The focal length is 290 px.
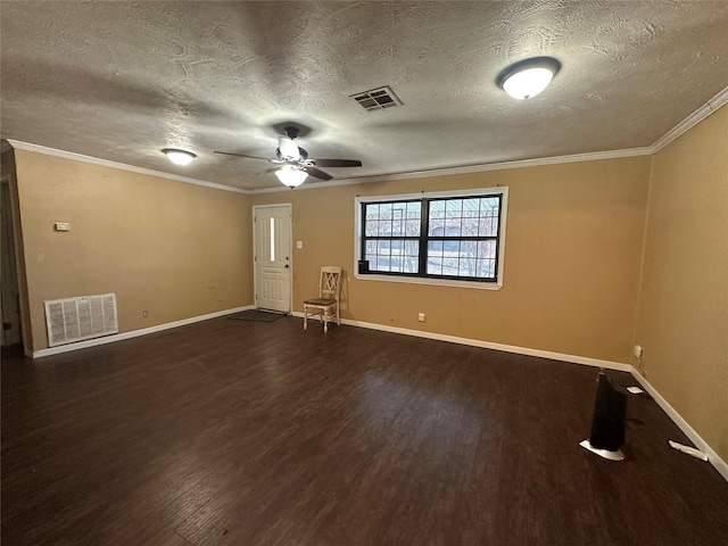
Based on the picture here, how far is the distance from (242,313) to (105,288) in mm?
2236

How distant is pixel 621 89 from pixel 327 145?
2.47 meters

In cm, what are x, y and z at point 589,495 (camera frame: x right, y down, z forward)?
(131, 129, 169)

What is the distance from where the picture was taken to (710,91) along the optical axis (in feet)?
6.45

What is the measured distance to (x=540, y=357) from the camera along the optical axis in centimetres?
373

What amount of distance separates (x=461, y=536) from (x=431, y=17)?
2.50 m

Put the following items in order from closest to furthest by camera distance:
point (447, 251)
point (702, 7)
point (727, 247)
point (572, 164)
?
point (702, 7)
point (727, 247)
point (572, 164)
point (447, 251)

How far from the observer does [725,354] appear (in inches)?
75.2

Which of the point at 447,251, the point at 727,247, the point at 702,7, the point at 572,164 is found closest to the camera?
the point at 702,7

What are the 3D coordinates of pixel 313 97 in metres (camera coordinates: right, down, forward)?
(-0.37, -1.28, 2.12)

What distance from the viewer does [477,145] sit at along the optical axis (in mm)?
3125

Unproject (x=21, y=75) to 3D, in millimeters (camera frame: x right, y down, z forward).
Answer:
(-2208, -1271, 1879)

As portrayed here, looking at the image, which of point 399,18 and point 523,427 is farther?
point 523,427

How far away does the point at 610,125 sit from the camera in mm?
2574

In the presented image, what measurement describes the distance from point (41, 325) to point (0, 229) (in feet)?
4.80

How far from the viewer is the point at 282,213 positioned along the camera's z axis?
5684mm

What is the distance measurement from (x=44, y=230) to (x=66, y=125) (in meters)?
1.53

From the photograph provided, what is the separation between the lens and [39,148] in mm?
3346

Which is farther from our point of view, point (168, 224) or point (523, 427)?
point (168, 224)

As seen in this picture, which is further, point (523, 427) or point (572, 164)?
point (572, 164)

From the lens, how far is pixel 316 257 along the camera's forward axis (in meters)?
5.39

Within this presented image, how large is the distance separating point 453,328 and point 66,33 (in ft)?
14.6

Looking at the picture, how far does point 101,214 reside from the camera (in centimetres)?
395
